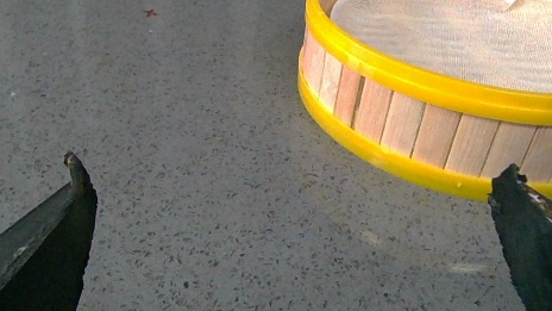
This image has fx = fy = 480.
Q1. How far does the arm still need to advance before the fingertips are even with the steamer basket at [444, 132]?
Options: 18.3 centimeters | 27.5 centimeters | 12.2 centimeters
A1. 12.2 centimeters

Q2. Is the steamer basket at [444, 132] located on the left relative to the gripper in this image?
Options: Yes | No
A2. No

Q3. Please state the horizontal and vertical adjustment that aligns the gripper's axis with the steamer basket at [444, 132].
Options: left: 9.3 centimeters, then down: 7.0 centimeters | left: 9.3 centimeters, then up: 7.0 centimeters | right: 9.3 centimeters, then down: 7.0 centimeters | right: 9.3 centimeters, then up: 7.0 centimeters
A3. right: 9.3 centimeters, then down: 7.0 centimeters

